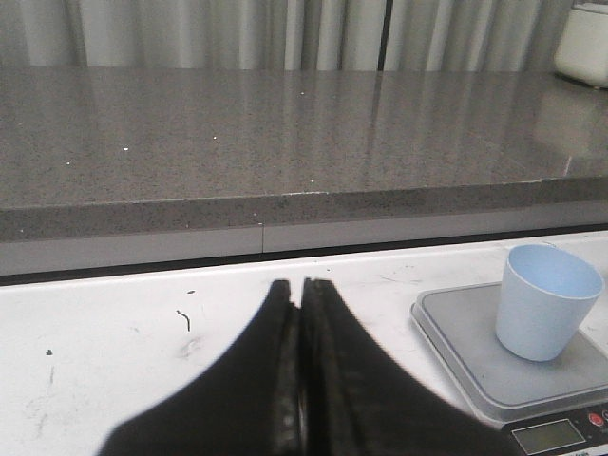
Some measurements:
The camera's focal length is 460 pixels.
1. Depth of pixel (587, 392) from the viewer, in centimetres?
Approximately 39.1 centimetres.
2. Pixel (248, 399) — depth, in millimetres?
Approximately 67 millimetres.
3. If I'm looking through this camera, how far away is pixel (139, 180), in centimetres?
Approximately 55.2 centimetres.
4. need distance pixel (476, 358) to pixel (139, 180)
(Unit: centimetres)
Approximately 40.8 centimetres.
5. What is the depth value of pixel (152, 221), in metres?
Approximately 0.522 metres.
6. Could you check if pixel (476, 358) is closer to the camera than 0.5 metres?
Yep.
